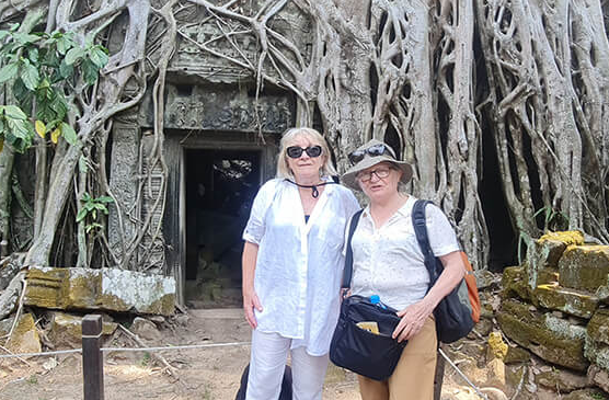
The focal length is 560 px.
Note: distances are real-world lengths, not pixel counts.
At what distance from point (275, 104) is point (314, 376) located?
154 inches

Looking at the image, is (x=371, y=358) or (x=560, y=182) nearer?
(x=371, y=358)

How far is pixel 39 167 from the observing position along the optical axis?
5065 mm

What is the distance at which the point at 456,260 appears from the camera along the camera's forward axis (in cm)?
165

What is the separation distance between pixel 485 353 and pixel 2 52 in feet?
14.5

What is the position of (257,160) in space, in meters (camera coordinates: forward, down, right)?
(8.52, -0.60, -0.71)

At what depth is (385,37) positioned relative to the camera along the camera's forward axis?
193 inches

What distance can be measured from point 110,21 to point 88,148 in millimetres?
1261

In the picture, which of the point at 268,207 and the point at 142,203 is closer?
the point at 268,207

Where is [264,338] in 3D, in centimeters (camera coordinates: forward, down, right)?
(195, 48, -14)

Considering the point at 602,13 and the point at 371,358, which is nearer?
the point at 371,358

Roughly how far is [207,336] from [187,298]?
4.55 ft

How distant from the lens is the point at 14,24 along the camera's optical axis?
5566 millimetres

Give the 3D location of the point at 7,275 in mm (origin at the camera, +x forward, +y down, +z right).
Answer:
(4809, 642, -2527)

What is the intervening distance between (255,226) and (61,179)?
11.3 ft

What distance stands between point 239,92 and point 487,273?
290 centimetres

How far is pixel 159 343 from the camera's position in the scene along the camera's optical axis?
4.68 metres

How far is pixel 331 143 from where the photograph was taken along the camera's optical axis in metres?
5.01

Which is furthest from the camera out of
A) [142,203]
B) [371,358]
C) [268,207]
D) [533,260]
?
[142,203]

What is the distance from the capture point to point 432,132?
180 inches

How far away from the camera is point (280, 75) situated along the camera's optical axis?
524 centimetres

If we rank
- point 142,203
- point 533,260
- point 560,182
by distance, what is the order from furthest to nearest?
point 142,203 → point 560,182 → point 533,260

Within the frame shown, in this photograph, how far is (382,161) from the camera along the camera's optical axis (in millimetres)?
1705
